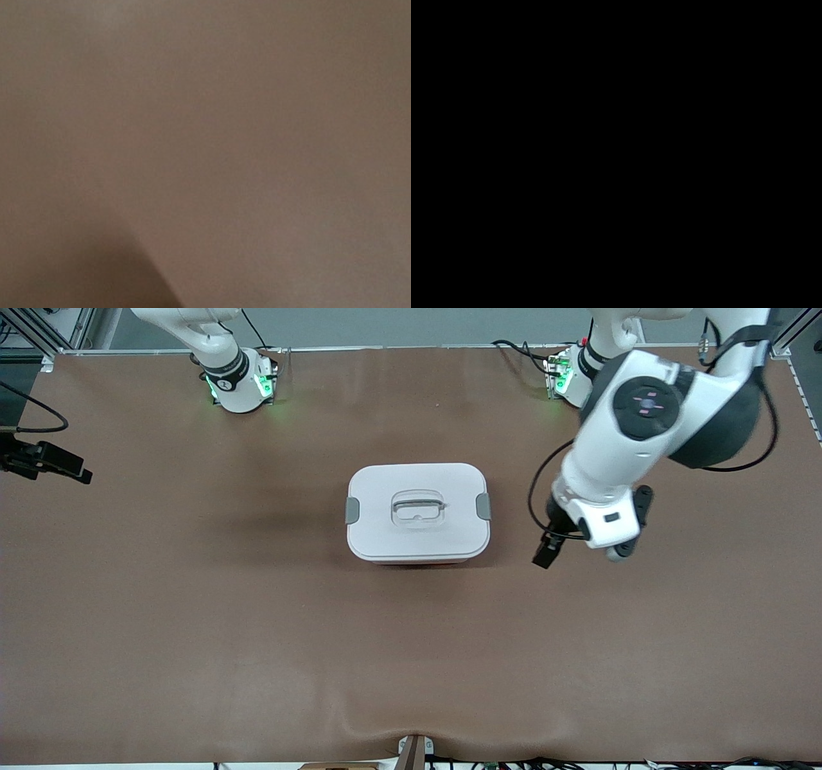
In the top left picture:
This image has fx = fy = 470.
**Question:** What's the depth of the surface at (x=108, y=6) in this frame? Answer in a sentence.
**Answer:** The range from the camera to the surface at (x=108, y=6) is 46.6 centimetres.

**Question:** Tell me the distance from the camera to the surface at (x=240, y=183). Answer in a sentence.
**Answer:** The distance from the camera to the surface at (x=240, y=183) comes out to 48.8 centimetres.

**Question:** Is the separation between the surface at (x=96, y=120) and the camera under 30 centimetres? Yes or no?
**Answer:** no

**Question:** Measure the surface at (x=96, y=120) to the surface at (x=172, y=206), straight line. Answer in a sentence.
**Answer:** From the surface at (x=96, y=120) to the surface at (x=172, y=206) it is 11.8 centimetres.

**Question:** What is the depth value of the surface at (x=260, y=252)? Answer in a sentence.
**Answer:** The surface at (x=260, y=252) appears at a camera distance of 49.5 centimetres.

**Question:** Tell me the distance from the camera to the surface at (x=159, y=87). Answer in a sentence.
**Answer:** From where the picture was taken, the surface at (x=159, y=87) is about 47.5 centimetres away.

